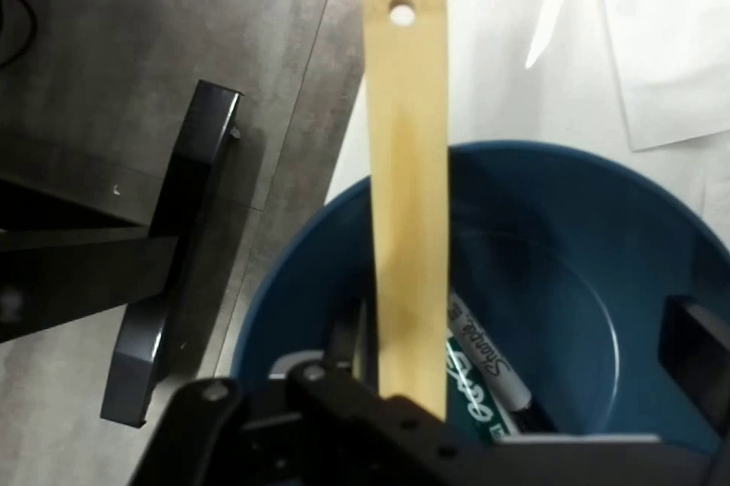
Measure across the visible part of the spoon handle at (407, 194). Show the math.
Physical size ≈ 2.2 cm
Endpoints: (370, 196), (448, 193)
Apparent size = √((448 - 370)² + (196 - 193)²) = 78 px
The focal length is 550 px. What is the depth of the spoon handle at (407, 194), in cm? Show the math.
Distance from the camera = focal length × physical size / apparent size = 550 × 2.2 / 78 = 15.5 cm
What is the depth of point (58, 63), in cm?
103.1
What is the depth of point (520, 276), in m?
0.227
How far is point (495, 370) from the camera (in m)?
0.206
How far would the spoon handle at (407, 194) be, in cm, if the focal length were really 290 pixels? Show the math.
Distance from the camera = focal length × physical size / apparent size = 290 × 2.2 / 78 = 8.2 cm
